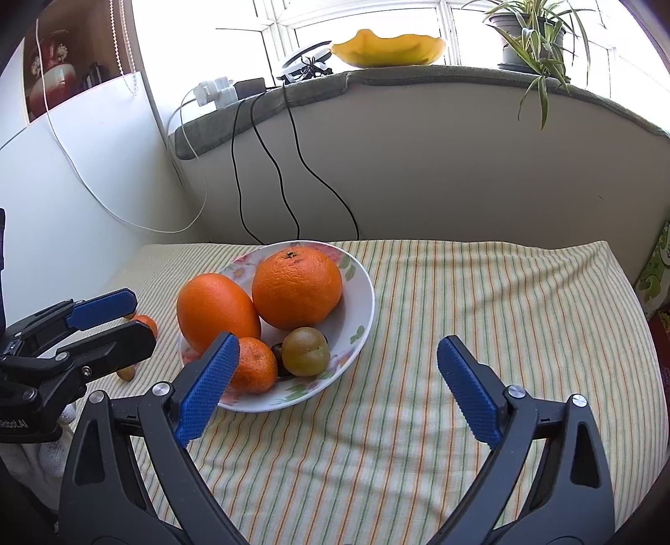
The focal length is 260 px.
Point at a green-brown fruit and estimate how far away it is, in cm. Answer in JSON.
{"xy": [306, 351], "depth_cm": 15.0}
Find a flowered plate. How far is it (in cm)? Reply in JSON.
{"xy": [364, 289], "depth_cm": 20.1}
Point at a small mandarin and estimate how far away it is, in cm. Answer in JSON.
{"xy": [253, 365], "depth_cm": 14.5}
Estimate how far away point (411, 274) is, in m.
0.24
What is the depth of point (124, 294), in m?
0.13
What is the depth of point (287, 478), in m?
0.12
